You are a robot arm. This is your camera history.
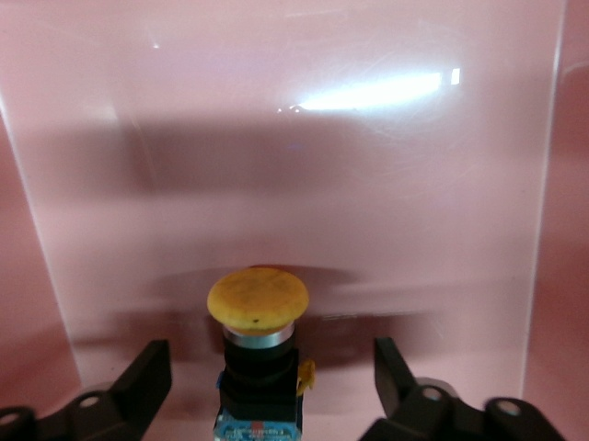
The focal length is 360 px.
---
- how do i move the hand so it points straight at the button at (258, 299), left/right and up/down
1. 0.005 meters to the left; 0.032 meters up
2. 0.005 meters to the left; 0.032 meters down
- 1.
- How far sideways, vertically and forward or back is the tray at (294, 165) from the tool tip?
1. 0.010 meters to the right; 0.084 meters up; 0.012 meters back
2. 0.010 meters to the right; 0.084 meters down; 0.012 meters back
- 1.
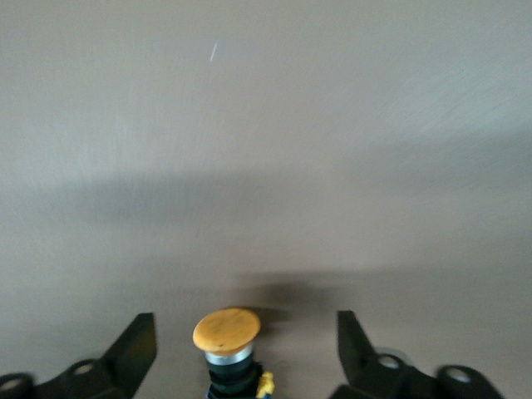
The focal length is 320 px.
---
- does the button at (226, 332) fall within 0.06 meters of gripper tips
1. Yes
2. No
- 1.
